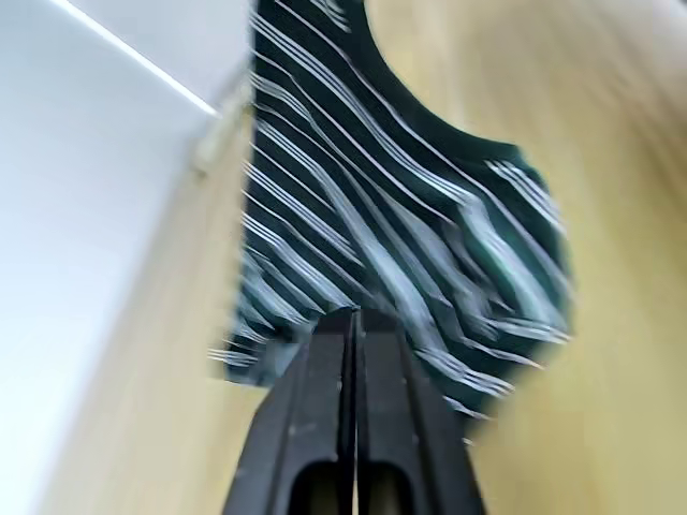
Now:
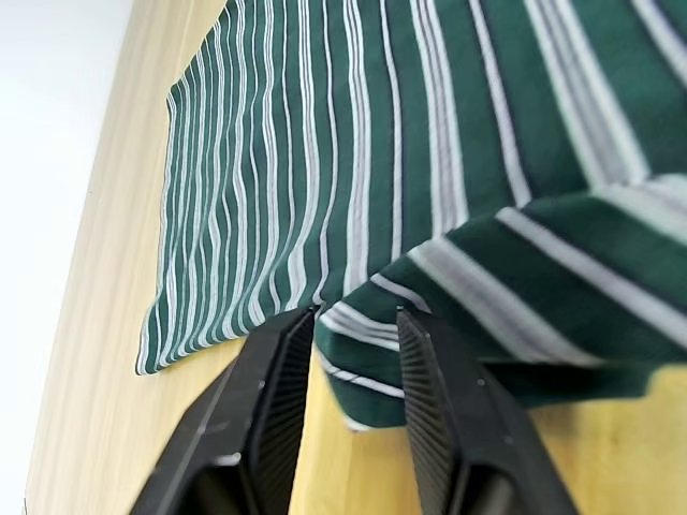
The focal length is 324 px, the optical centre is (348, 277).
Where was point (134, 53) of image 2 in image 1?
[156, 267]
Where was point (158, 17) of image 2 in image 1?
[181, 247]
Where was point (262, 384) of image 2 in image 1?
on the gripper
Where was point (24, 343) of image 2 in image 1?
out of view
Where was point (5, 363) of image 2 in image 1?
out of view
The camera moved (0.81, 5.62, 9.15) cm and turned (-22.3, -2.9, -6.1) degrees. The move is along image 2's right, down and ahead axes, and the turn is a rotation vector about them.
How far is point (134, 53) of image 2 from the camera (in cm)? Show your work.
In image 1: (156, 267)
Lens distortion: small
Corrected for the turn = (156, 267) rotated by (22.3, 2.9, 6.1) degrees = (168, 113)
Parallax in y = 113 - 53 = 60 px
Pixels from centre = 113 - 277 = -164 px
Depth = (focal length * move down - pixels from centre * move ahead) / parallax = (324 * 5.62 - (-164) * 9.15) / 60 = (1820.88 - (-1500.6)) / 60 = 3321.48 / 60 = 55.4 cm
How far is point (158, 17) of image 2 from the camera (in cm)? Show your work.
In image 1: (181, 247)
Lens distortion: small
Corrected for the turn = (181, 247) rotated by (22.3, 2.9, 6.1) degrees = (193, 91)
Parallax in y = 91 - 17 = 74 px
Pixels from centre = 91 - 277 = -186 px
Depth = (focal length * move down - pixels from centre * move ahead) / parallax = (324 * 5.62 - (-186) * 9.15) / 74 = (1820.88 - (-1701.9)) / 74 = 3522.78 / 74 = 47.6 cm
